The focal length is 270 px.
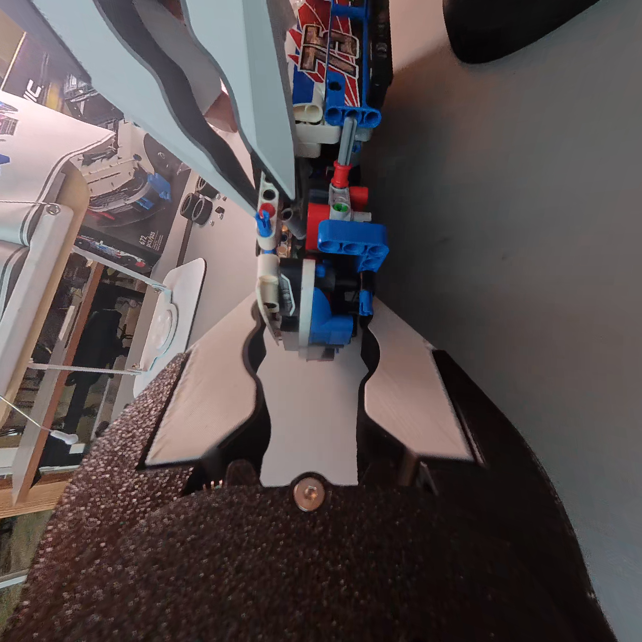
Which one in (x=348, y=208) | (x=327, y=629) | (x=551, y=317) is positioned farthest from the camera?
(x=551, y=317)

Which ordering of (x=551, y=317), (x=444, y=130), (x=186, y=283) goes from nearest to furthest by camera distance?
(x=551, y=317)
(x=444, y=130)
(x=186, y=283)

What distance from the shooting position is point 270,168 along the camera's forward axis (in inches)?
3.78

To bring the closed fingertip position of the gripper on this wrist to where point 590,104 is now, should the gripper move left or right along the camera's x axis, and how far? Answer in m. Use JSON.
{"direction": "right", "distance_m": 0.133}

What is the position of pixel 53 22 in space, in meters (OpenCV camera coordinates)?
(-0.078, -0.087, 0.078)

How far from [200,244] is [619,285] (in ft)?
1.52

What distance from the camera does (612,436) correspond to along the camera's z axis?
0.331ft

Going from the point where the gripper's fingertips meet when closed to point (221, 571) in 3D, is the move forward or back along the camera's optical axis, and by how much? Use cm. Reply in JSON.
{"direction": "back", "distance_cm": 11.0}

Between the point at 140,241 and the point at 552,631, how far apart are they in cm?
66.5

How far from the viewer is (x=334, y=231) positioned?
8.7 cm

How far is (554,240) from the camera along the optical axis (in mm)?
128

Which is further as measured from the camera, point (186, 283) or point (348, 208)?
point (186, 283)

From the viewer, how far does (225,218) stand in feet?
1.29

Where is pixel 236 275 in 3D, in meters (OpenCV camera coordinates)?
(-0.103, -0.055, 0.328)

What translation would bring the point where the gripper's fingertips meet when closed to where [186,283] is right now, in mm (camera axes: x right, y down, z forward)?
(-210, -44, 269)

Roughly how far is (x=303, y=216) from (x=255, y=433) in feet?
0.28

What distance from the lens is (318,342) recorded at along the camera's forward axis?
0.11 meters

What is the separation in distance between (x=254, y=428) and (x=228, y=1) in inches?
4.26

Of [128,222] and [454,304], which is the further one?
[128,222]

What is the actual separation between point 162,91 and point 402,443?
125 mm

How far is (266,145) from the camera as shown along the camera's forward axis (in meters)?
0.09

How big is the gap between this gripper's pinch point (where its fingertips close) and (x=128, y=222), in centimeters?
54.8

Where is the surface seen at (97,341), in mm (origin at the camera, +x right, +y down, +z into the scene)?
(-1320, 121, 1591)

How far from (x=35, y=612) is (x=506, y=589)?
0.232 ft

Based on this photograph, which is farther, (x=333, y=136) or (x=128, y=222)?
(x=128, y=222)

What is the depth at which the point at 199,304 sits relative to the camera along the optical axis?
0.38 metres

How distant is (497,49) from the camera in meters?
0.17
